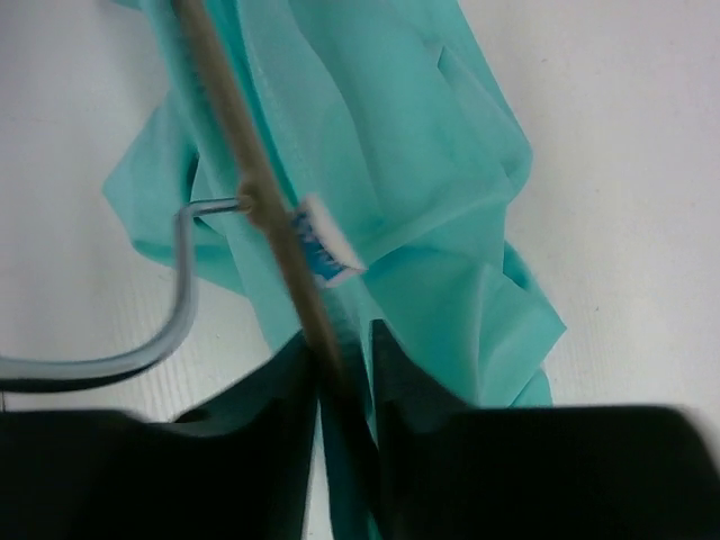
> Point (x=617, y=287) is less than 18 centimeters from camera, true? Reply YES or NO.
NO.
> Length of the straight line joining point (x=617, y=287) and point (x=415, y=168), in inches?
6.7 inches.
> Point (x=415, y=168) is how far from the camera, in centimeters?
24.7 centimeters.
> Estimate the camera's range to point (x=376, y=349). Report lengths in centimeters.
11.3 centimeters.
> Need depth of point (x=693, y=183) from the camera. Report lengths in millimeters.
317 millimeters.
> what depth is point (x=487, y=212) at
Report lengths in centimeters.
25.5 centimeters.
